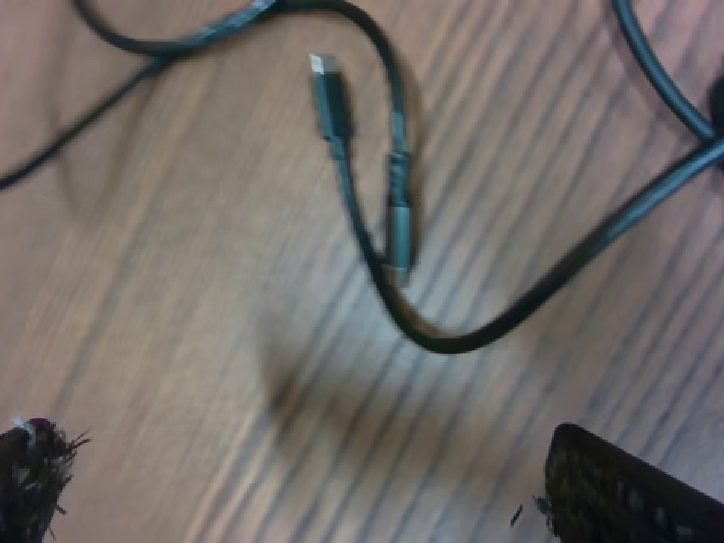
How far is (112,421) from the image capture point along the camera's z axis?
0.626 feet

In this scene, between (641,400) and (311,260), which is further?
(311,260)

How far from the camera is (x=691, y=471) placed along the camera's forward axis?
14.6 centimetres

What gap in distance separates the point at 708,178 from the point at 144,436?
21.2 centimetres

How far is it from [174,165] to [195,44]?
5.1cm

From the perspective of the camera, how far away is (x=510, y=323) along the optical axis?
0.16 m

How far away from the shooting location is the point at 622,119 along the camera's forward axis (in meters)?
0.16

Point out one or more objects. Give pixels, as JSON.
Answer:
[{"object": "cables", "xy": [394, 227]}]

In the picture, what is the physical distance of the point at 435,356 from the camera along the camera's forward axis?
16.5 cm

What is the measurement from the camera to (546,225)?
161 millimetres

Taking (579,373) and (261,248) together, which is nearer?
(579,373)

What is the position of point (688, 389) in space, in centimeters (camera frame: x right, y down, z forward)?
(9.2, 3.4, 14.8)

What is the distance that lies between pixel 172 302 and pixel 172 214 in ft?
0.12

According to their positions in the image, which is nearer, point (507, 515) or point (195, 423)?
point (507, 515)

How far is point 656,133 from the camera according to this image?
156mm

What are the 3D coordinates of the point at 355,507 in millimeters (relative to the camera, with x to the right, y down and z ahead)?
(-3, 80, 166)

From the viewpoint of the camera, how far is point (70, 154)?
208 millimetres

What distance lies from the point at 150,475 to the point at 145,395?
31 mm
